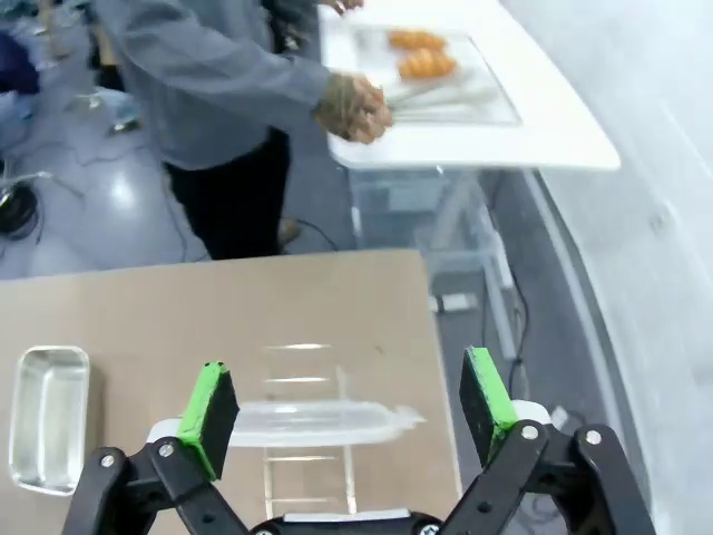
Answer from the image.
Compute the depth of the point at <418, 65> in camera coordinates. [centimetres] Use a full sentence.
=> The distance from the camera to the point at <418, 65> is 84 cm.
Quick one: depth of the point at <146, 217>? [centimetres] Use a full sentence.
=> From the lens, the point at <146, 217> is about 167 cm away.
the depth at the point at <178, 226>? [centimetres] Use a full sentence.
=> The camera is separated from the point at <178, 226> by 165 cm.
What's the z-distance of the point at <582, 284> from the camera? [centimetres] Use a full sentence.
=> The point at <582, 284> sits 158 cm from the camera.
